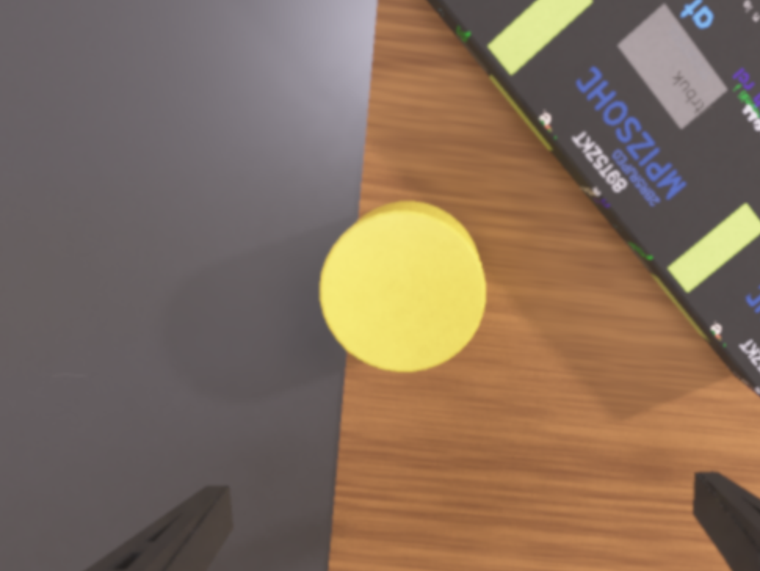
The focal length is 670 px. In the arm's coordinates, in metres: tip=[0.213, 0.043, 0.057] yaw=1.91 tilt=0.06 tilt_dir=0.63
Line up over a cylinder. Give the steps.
Cylinder: at (403, 287)
Where the gripper would land: (459, 410)
Error right in the picture ≈ -0.013 m
Error up in the picture ≈ 0.042 m
Picture right, in the arm's axes = (cos(yaw), sin(yaw)) = (cos(1.91), sin(1.91)) = (-0.333, 0.943)
Picture up, in the arm's axes = (-sin(yaw), cos(yaw)) = (-0.943, -0.333)
Move = error right * picture right + error up * picture up = -0.013 * (-0.333, 0.943) + 0.042 * (-0.943, -0.333) = (-0.035, -0.026) m
New position = tip + move = (0.213, 0.043) + (-0.035, -0.026) = (0.178, 0.017) m
Distance to move = sqrt((-0.035)^2 + (-0.026)^2) = 0.044 m
Lined up to begin with (within 0.02 m)? 0.044 >= 0.02, so no
